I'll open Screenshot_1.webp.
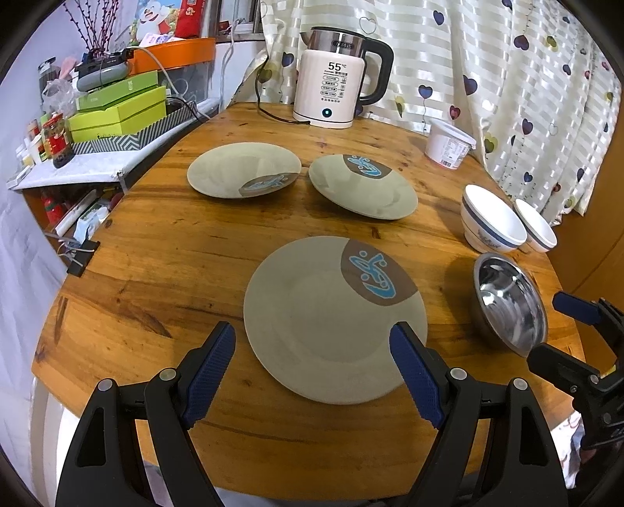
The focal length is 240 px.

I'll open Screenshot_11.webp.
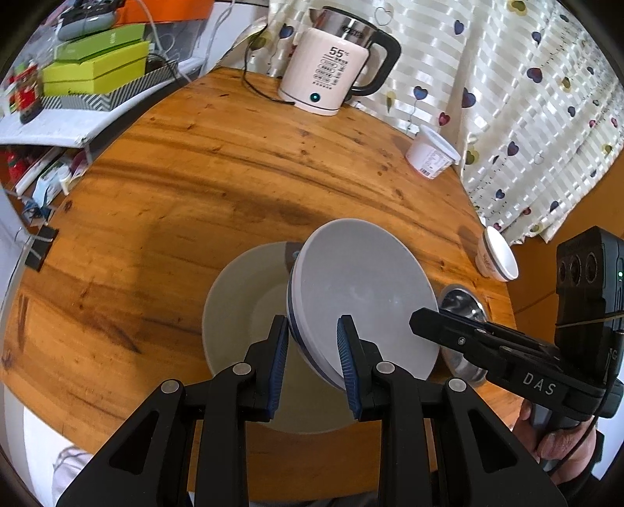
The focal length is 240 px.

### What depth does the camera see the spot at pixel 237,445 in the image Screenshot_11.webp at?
Somewhere near 0.05 m.

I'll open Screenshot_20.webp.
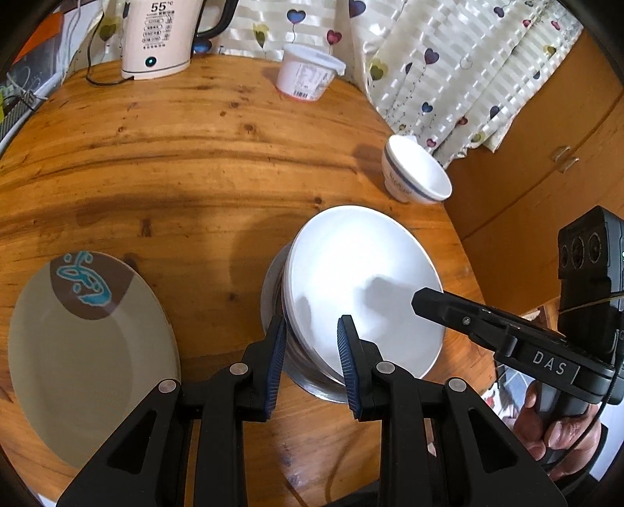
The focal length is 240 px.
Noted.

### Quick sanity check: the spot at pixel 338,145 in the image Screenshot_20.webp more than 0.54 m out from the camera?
no

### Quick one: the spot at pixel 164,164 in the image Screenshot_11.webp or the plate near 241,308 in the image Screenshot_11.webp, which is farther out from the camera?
The spot at pixel 164,164 in the image Screenshot_11.webp.

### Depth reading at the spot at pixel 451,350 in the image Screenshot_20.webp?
Close to 0.24 m.

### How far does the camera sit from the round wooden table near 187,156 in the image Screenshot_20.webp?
Looks like 0.22 m.

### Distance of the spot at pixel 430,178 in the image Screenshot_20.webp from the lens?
The depth is 0.31 m.

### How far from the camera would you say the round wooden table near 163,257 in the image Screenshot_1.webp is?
That's 0.20 m.

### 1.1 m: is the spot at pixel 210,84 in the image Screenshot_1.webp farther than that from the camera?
no

